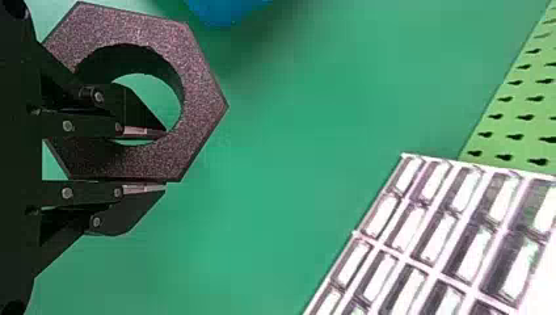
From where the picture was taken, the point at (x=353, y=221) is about 44.8 cm away.
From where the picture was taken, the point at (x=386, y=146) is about 46.2 cm away.
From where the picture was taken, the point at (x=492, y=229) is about 32.3 cm away.
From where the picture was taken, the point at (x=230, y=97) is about 31.5 cm away.
